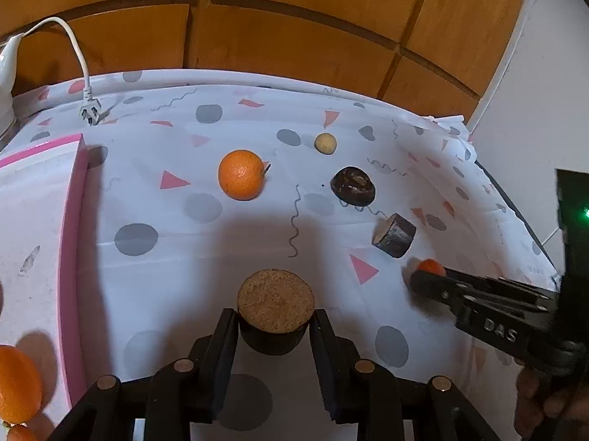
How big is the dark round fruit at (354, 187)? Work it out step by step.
Physical span ≈ 4.3 cm
Edge pixels: (338, 171), (370, 203)
Span in the image = √((370 − 338)² + (203 − 171)²) = 45 px
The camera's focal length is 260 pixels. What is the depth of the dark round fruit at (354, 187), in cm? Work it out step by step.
Depth = focal length × physical span ÷ span in the image = 260 × 4.3 ÷ 45 = 24.8 cm
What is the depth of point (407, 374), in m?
0.142
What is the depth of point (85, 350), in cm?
10.6
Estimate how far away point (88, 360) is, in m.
0.104
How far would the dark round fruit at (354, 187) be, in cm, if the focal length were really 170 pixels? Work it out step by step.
Depth = focal length × physical span ÷ span in the image = 170 × 4.3 ÷ 45 = 16.2 cm
